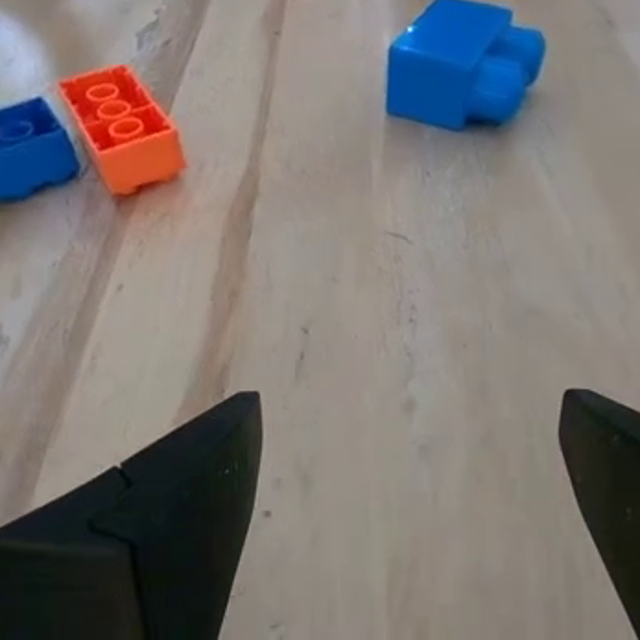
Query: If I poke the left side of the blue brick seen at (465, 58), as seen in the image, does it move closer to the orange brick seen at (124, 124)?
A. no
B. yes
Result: A
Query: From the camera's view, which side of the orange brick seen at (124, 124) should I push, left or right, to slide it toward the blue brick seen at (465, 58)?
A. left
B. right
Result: A
